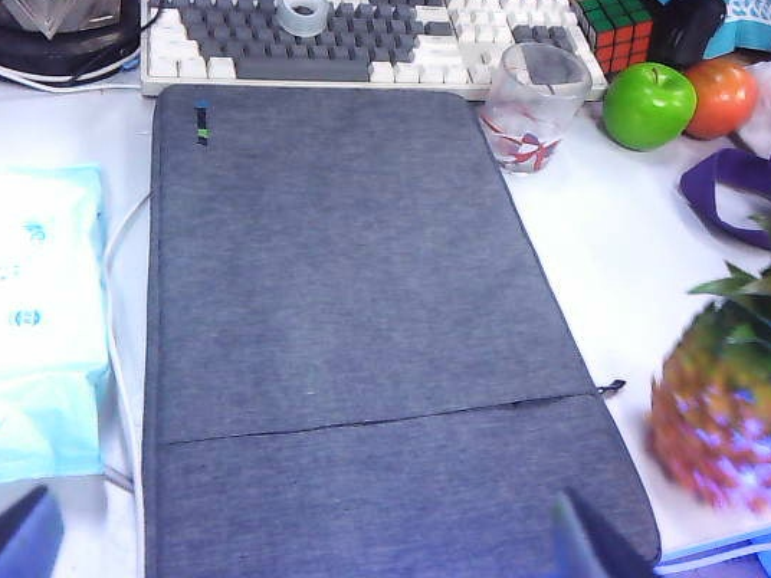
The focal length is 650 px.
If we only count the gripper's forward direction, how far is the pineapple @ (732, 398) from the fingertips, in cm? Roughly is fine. 20 cm.
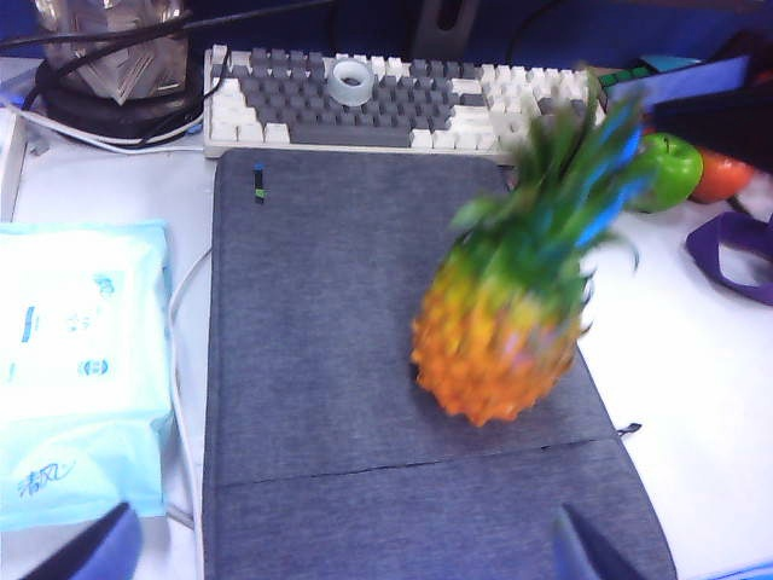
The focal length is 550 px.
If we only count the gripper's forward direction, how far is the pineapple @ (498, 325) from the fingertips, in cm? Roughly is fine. 19 cm.
